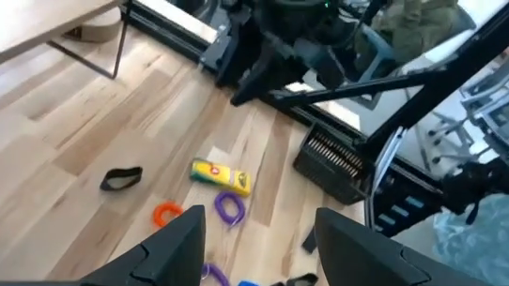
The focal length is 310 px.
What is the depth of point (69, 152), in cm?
40.1
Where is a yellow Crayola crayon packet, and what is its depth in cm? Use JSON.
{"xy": [209, 173], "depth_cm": 46.1}
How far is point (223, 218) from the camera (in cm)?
43.8
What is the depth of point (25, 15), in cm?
30.8
